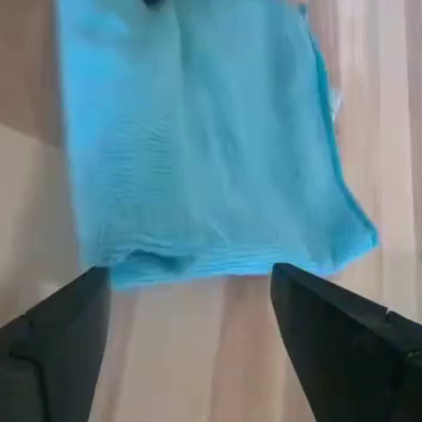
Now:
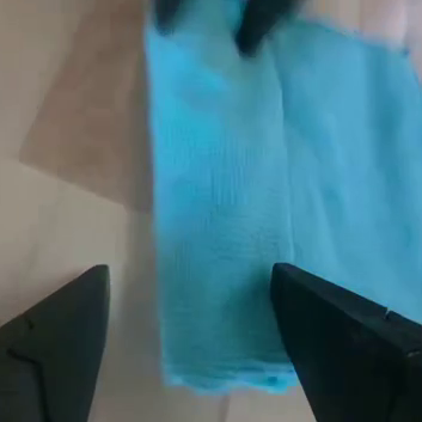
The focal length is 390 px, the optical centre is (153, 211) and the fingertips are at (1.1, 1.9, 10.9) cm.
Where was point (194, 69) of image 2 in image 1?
[98, 15]
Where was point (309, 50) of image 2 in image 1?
[209, 4]
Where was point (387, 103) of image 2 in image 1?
[282, 55]
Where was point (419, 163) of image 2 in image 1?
[307, 105]
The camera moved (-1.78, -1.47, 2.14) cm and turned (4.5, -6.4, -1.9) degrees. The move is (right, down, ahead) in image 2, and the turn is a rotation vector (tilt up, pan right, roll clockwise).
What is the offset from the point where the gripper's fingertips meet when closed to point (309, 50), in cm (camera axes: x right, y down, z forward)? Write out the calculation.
Same point in image 1: (209, 4)
Lens distortion: small
With the camera's turn undone = (209, 4) rotated by (-4.5, 6.4, 1.9) degrees = (258, 40)
Parallax in x = 258 - 309 = -51 px
Pixels from centre = 258 - 153 = 105 px
Depth = (focal length * move right - pixels from centre * move ahead) / parallax = (390 * (-1.78) - 105 * 2.14) / (-51) = (-694.2 - 224.7) / (-51) = -918.9 / (-51) = 18.0 cm
Right of the camera = (x - centre x) * depth / focal length = (309 - 153) * 18.0 / 390 = 7.2 cm
Down from the camera = (y - centre y) * depth / focal length = (50 - 211) * 18.0 / 390 = -7.4 cm
From the fingertips = (right, down, depth) - fingertips = (7.2, -7.4, 18.0) - (1.1, 1.9, 10.9) = (6.1, -9.3, 7.1) cm
Between the fingers? no
